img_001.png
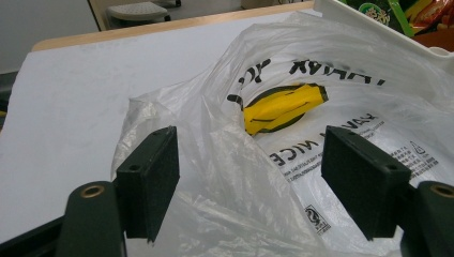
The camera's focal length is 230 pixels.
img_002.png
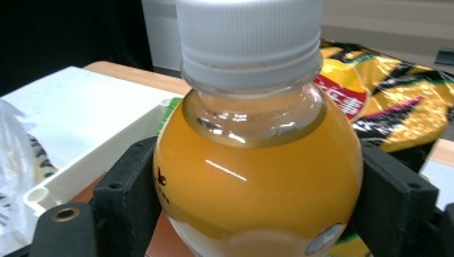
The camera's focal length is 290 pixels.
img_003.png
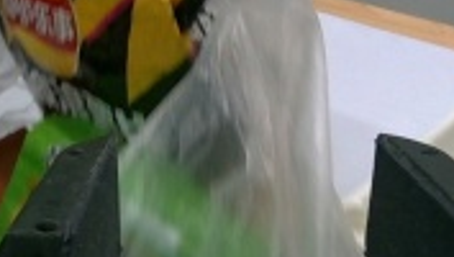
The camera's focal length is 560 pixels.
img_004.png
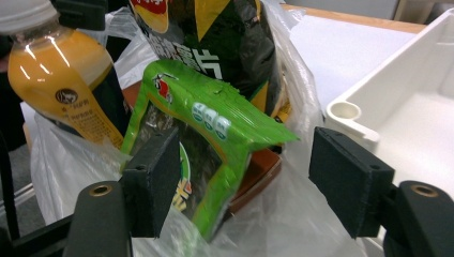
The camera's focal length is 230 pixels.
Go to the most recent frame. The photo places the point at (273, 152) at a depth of 157 millimetres.
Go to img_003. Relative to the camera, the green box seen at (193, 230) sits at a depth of 177 millimetres.
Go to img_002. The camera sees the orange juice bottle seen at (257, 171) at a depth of 64 millimetres.
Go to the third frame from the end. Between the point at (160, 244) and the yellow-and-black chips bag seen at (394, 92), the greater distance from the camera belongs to the point at (160, 244).
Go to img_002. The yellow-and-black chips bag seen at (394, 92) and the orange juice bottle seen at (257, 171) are 163 millimetres apart.
